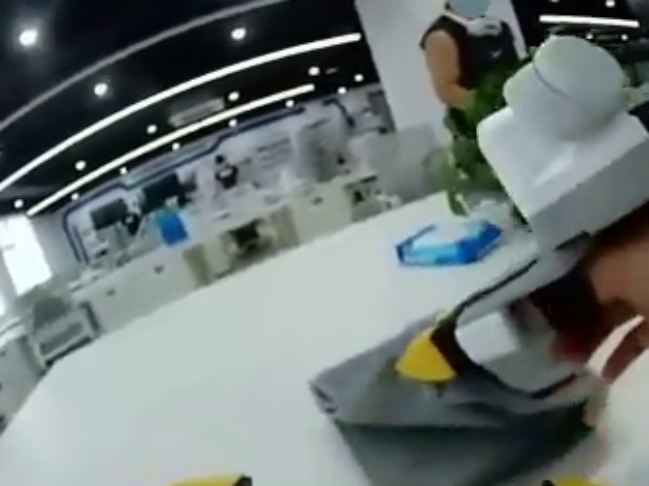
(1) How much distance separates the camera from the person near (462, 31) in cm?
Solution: approximately 147.9 centimeters
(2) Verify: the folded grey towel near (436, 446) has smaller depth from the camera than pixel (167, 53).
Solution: yes
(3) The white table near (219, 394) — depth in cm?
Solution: approximately 50.4 centimeters
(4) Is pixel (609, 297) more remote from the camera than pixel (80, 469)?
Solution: no
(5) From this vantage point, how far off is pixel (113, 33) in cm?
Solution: approximately 320.2 centimeters
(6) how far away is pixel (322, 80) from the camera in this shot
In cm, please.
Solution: approximately 558.8 centimeters
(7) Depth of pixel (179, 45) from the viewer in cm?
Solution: approximately 402.9 centimeters
